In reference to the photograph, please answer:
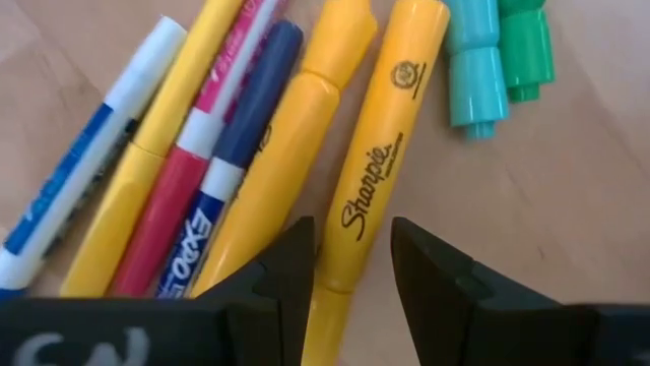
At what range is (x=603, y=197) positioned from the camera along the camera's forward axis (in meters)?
0.136

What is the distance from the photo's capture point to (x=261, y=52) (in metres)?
0.102

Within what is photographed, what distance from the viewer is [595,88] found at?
0.431 ft

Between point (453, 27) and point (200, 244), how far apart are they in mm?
107

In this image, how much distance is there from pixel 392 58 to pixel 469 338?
0.259 ft

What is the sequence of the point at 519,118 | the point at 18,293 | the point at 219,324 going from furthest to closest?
the point at 519,118 → the point at 18,293 → the point at 219,324

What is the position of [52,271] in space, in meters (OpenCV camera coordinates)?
(-0.085, 0.028, 0.102)

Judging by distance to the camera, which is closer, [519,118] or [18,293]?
[18,293]

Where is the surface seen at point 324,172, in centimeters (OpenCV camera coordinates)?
(0.0, -0.4, 11.7)

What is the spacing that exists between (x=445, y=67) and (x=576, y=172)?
0.232 ft

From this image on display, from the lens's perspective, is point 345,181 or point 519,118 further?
point 519,118

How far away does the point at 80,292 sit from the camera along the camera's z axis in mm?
96

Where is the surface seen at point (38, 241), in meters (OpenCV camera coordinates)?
(-0.083, 0.017, 0.094)

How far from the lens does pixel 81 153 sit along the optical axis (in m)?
0.094

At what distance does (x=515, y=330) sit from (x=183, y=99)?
0.099 metres

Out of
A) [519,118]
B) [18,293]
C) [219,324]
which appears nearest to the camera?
[219,324]

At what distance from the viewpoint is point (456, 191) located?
125 millimetres

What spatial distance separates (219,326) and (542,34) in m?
0.129

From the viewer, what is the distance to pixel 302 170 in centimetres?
10.0

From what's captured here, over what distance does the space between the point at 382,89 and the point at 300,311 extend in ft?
0.223

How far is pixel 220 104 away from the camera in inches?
3.94

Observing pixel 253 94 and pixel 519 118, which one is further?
pixel 519 118

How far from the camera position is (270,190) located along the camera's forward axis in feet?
0.322
